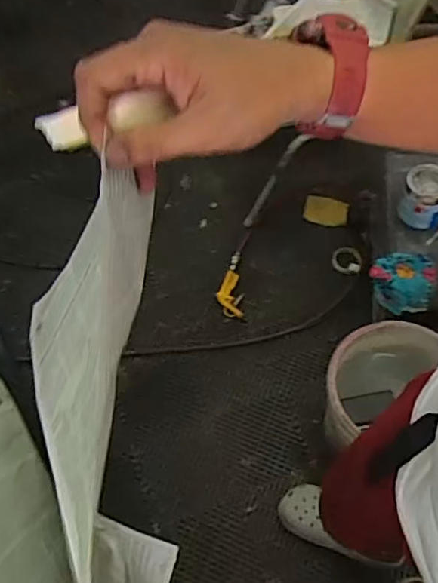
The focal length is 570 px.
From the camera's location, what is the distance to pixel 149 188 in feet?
1.31

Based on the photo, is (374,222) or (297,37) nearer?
(297,37)

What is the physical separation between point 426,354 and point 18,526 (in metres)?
1.03

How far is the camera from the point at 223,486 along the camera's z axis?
1.38 meters

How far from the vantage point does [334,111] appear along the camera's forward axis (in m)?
0.36

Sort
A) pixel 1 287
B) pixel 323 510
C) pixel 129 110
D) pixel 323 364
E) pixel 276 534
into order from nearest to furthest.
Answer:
pixel 129 110
pixel 323 510
pixel 276 534
pixel 323 364
pixel 1 287

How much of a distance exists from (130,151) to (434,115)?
0.643 feet

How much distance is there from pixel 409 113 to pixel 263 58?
0.10 metres

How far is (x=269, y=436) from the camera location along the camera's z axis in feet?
4.76

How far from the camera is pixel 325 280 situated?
169.0 cm

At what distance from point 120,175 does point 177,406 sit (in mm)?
1177

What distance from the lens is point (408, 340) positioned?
1.28 meters

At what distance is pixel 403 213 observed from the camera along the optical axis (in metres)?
1.34

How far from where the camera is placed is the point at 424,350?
1295mm

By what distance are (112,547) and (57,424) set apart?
0.60 meters

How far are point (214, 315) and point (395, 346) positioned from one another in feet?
1.73

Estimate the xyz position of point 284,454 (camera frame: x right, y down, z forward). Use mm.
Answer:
(164, 409, 1426)

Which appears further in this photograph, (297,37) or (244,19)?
(244,19)

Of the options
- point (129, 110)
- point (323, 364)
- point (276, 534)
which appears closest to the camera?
point (129, 110)

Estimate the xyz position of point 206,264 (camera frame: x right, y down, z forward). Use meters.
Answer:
(-0.037, -0.081, 1.705)

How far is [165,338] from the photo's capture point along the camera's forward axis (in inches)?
61.47

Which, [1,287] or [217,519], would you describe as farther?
[1,287]

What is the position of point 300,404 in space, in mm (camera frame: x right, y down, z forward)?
(215, 297, 1490)
